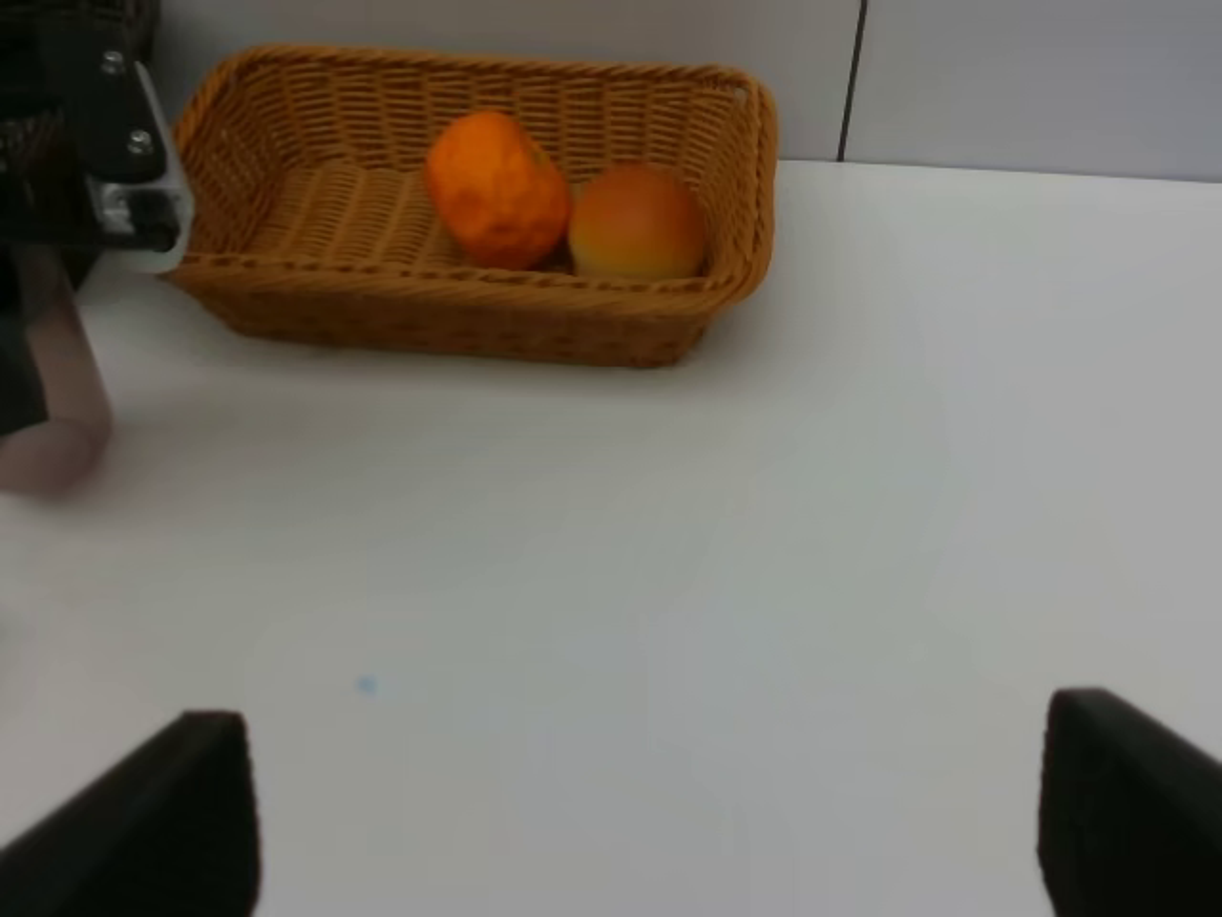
### Grasp planning: width of the orange at [499, 191] (cm)?
7.3 centimetres

